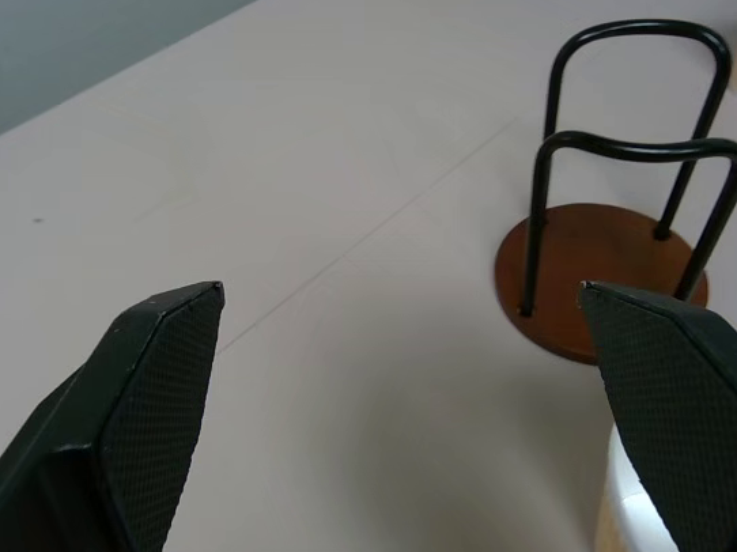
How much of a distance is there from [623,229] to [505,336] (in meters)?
0.095

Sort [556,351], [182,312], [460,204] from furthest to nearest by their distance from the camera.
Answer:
1. [460,204]
2. [556,351]
3. [182,312]

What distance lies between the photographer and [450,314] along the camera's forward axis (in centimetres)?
29.8

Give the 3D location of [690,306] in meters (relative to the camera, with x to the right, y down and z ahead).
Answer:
(0.049, 0.005, 0.083)

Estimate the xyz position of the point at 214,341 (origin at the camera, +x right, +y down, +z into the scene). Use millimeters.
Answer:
(-29, 12, 99)

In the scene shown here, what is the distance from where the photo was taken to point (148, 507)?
0.069 metres

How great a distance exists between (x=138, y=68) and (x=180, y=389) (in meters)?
0.589

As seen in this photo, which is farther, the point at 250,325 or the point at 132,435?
the point at 250,325

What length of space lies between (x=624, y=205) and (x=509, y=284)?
9.2 cm

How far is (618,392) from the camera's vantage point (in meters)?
0.094

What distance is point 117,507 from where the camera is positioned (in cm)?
6.1

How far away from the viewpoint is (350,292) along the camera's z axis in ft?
1.049

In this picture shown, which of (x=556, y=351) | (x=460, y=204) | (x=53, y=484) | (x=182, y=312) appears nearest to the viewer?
(x=53, y=484)

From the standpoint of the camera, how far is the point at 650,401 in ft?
0.273

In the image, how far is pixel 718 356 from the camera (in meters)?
0.071

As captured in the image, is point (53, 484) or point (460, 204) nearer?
point (53, 484)

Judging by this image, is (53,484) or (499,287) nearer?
(53,484)

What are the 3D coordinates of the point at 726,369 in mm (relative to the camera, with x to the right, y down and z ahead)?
(45, 12, 69)

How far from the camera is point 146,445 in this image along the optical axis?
67 millimetres

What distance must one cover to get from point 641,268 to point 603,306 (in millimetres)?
214

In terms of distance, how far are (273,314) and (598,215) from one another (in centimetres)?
19.8

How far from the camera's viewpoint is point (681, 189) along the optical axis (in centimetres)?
27.6

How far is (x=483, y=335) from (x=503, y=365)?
0.066ft
